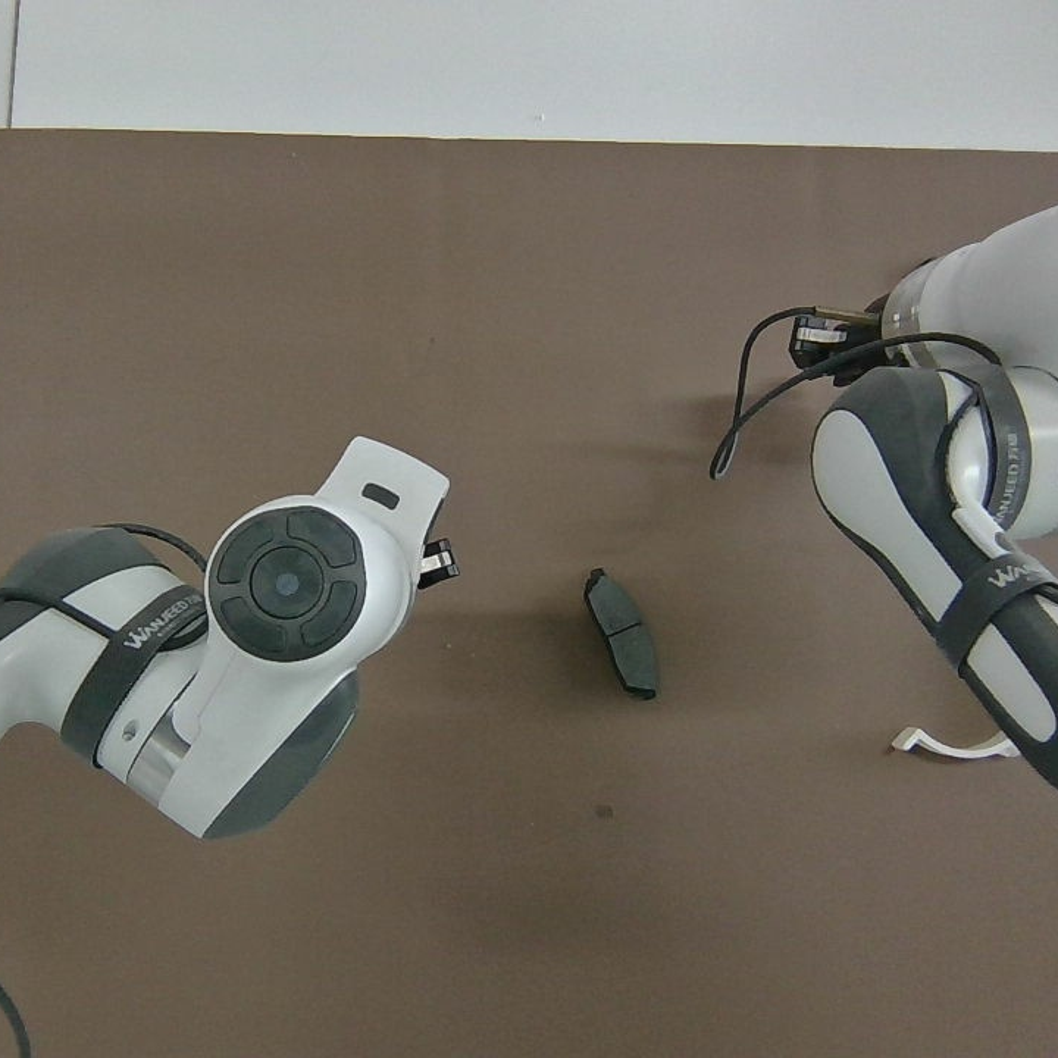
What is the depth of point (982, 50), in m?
0.954
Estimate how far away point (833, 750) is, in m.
0.855
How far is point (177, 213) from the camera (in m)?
0.921
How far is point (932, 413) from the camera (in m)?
0.526
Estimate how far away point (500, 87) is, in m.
0.940
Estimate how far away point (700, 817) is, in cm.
85.2
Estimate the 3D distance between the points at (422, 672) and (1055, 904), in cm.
56.8
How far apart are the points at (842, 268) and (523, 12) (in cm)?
38.5
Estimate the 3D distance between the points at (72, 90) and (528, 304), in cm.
46.8
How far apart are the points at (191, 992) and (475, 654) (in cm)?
36.1
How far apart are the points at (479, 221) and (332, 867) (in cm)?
58.7
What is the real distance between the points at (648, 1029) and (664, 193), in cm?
72.7
